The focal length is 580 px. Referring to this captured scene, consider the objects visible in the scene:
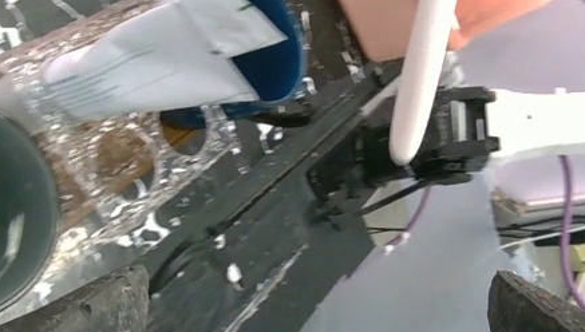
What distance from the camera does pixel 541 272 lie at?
0.963m

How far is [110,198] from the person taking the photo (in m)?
0.286

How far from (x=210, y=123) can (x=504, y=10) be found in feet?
1.155

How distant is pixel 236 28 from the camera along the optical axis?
0.882ft

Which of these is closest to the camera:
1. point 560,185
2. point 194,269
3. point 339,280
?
point 194,269

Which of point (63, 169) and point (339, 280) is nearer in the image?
point (63, 169)

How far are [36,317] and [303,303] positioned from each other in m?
0.435

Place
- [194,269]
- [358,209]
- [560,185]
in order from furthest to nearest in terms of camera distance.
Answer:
[560,185] > [358,209] > [194,269]

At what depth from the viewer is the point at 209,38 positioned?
0.732 feet

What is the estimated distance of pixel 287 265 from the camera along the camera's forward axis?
20.48 inches

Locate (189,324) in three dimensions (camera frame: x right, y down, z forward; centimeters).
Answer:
(-7.7, 12.0, 43.4)

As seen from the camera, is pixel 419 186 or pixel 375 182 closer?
pixel 419 186

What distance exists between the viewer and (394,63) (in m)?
0.730

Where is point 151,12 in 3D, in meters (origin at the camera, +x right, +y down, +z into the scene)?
(-0.052, -0.057, 0.223)

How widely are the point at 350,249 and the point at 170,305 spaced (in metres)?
0.221

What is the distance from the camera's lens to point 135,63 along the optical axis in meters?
0.244

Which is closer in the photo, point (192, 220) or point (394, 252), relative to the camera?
point (192, 220)

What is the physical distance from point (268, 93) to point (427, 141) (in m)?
0.184

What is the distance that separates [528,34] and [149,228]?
58.4 centimetres

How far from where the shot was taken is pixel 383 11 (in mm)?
616

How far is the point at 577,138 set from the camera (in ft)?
1.640

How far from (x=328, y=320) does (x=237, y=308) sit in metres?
0.115

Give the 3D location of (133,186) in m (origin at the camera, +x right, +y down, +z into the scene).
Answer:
(-0.080, 0.011, 0.298)
